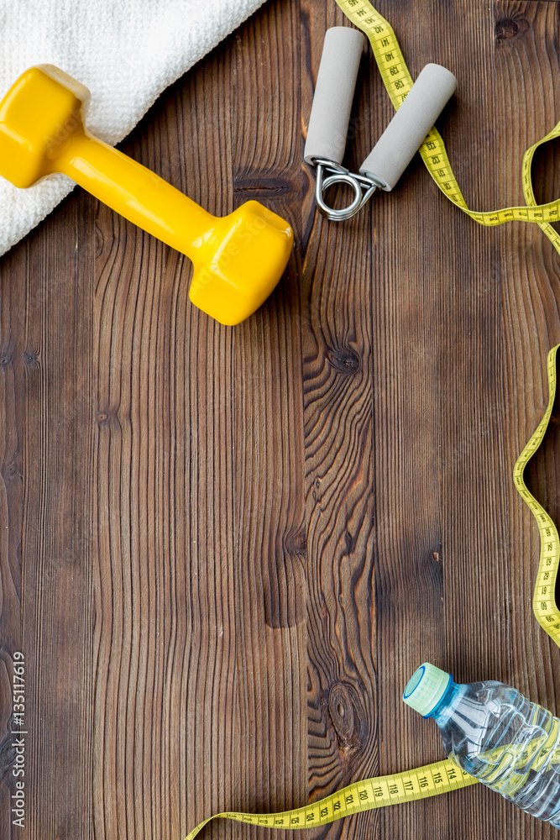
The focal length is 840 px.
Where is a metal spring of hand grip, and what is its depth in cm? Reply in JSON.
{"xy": [341, 179], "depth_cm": 54.2}
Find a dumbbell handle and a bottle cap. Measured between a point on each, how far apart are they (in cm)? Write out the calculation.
Dumbbell handle: at (134, 193), depth ≈ 50.9 cm
Bottle cap: at (426, 689), depth ≈ 49.6 cm
Gap across the image ≈ 34.5 cm
Depth gap = 50.9 − 49.6 = 1.3 cm
Total distance = √(gap across the image² + depth gap²) = √(34.5² + 1.3²) = 34.5 cm
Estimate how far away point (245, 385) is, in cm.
54.8
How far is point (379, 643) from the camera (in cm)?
54.1
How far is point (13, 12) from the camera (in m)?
0.539
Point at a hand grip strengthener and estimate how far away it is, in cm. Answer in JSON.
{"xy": [339, 120], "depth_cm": 53.5}
